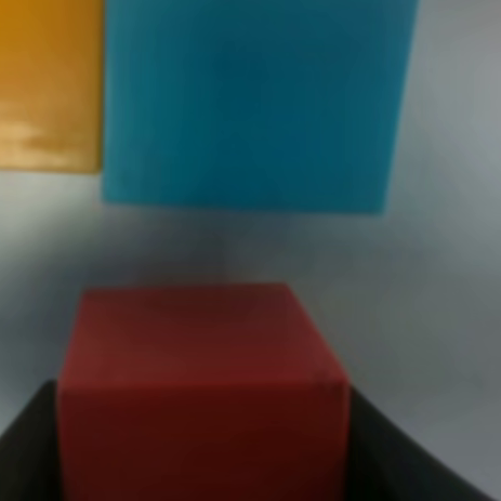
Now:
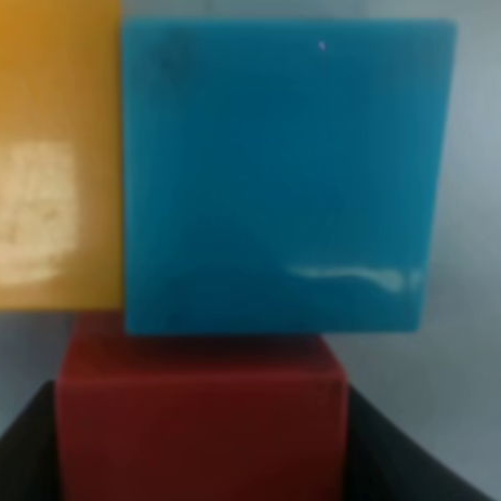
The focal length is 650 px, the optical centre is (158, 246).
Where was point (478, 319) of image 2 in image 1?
[455, 240]
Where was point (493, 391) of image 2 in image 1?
[466, 312]
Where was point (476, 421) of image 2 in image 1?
[447, 341]
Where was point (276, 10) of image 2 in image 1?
out of view
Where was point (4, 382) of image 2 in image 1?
out of view
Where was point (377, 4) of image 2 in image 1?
out of view
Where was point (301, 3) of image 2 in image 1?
out of view
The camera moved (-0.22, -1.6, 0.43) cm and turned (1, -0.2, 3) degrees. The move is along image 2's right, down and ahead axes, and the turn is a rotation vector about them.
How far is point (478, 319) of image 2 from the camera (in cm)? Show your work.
Same point in image 1: (455, 240)
Lens distortion: small
With the camera's turn undone = (455, 240) rotated by (-1, 0.2, -3) degrees = (457, 236)
Shift in y = 236 - 319 = -83 px
Pixels from centre = 236 - 246 = -10 px
Depth = (focal length · move down - pixels from centre · move ahead) / shift = (650 · (-1.6) - (-10) · 0.43) / (-83) = (-1040 - (-4.3)) / (-83) = -1035.7 / (-83) = 12.5 cm
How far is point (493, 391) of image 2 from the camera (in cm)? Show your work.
Same point in image 1: (466, 312)
Lens distortion: small
With the camera's turn undone = (466, 312) rotated by (-1, 0.2, -3) degrees = (473, 307)
Shift in y = 307 - 391 = -84 px
Pixels from centre = 307 - 246 = 61 px
Depth = (focal length · move down - pixels from centre · move ahead) / shift = (650 · (-1.6) - 61 · 0.43) / (-84) = (-1040 - 26.23) / (-84) = -1066.23 / (-84) = 12.7 cm
